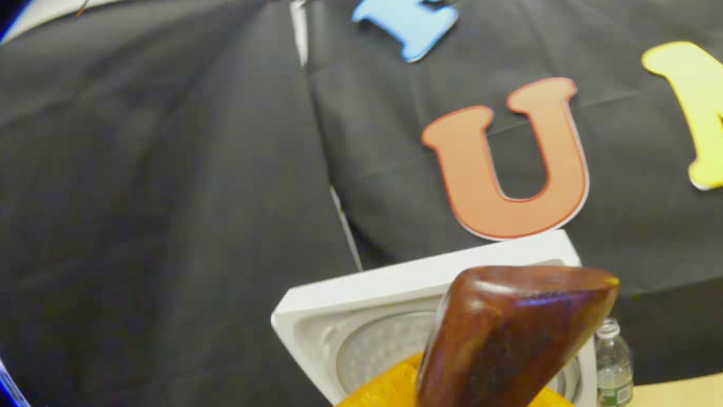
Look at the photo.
The z-distance from the camera to point (401, 389) is 4.1 inches.
The z-distance from the camera to the wooden spoon at pixel (498, 362) is 1.9 inches.
The z-distance from the camera to point (671, 211) is 14.5 inches.
The z-distance from the camera to point (263, 34) is 34.6 inches.
The z-distance from the camera to point (255, 379) is 27.1 inches.
